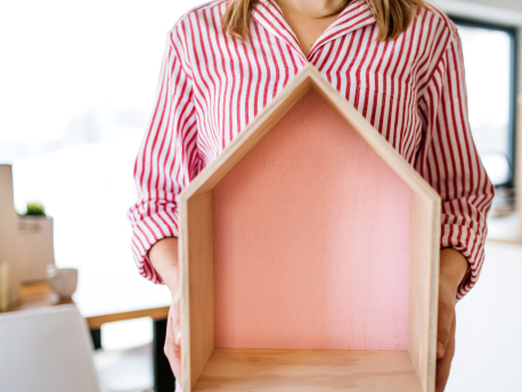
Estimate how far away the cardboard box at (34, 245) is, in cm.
175.2
